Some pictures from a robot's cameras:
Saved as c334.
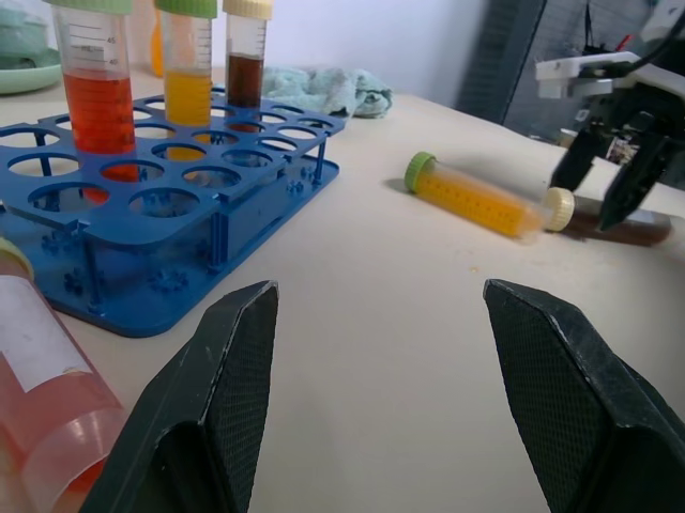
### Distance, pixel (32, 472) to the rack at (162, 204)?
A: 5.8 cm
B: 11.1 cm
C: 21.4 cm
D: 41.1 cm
B

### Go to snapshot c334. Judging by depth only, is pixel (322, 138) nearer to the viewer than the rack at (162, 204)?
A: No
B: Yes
A

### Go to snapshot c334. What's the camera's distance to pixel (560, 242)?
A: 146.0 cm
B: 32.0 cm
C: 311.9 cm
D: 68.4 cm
B

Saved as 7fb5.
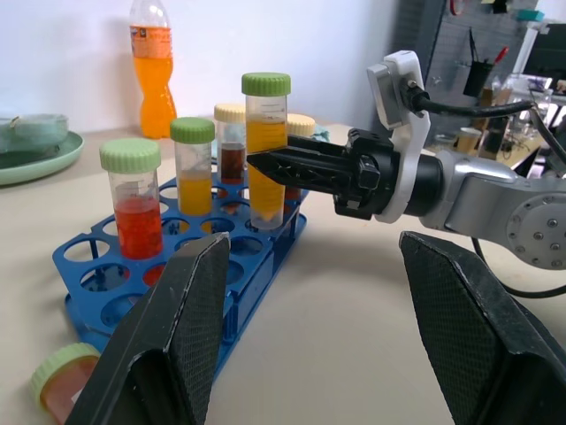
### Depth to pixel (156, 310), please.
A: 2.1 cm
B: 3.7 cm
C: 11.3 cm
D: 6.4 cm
D

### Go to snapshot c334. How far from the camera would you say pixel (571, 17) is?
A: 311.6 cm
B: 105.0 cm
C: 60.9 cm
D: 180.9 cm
B

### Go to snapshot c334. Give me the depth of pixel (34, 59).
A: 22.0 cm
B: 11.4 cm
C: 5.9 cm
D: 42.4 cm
D

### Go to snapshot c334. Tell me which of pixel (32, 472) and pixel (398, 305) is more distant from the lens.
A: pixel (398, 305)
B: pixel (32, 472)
A

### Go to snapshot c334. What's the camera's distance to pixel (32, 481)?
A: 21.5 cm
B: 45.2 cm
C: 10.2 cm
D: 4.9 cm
C

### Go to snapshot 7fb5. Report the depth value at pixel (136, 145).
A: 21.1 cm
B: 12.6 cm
A

